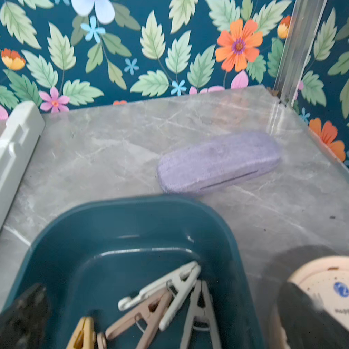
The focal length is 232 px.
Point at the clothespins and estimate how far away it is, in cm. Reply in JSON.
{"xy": [159, 317], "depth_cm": 18.2}
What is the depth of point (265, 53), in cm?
43.2
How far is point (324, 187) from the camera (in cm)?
27.6
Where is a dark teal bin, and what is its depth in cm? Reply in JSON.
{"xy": [124, 234], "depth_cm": 22.4}
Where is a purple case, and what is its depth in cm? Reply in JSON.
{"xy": [217, 163], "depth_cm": 27.3}
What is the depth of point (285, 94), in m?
0.453
